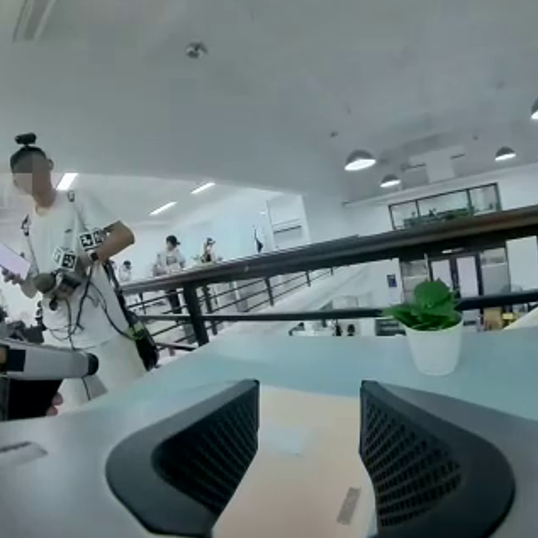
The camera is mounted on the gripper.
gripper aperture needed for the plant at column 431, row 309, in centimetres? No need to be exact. 11cm
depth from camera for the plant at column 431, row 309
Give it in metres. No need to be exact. 0.41m
